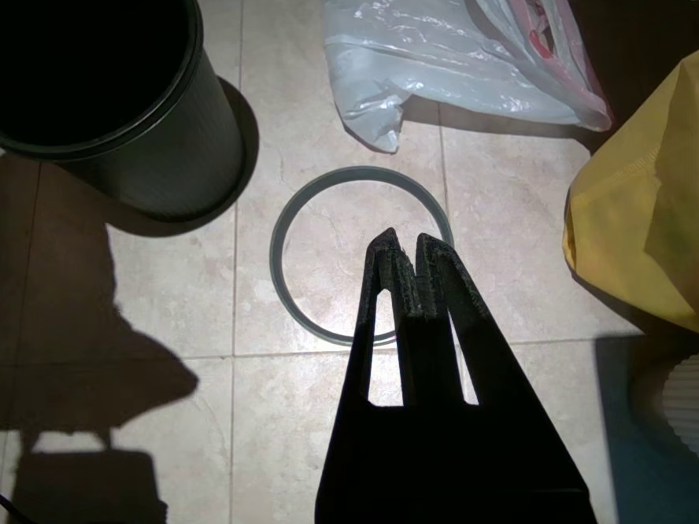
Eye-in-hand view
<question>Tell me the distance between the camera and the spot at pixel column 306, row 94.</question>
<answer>~0.779 metres</answer>
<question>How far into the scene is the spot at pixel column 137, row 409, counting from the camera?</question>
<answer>~0.688 metres</answer>
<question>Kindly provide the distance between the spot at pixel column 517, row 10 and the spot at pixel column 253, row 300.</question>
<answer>~0.517 metres</answer>
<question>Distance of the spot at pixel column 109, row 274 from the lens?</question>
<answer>~0.738 metres</answer>
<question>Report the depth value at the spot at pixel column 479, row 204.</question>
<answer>~0.718 metres</answer>
